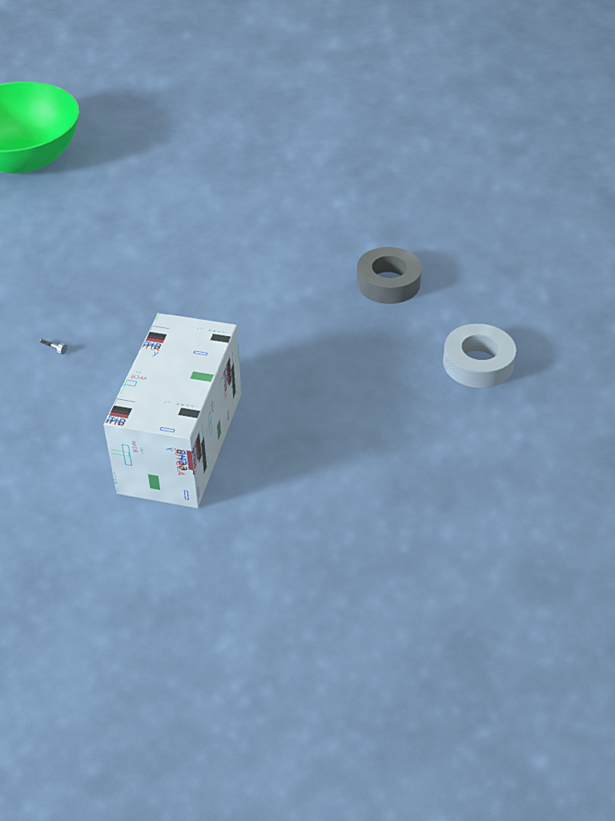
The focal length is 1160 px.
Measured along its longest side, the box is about 14.8 cm.
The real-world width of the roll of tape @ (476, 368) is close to 5.9 cm.
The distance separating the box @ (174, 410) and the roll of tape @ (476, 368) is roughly 26.6 cm.
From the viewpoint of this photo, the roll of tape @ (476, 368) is 96.3 cm away.
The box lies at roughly 84.7 cm from the camera.
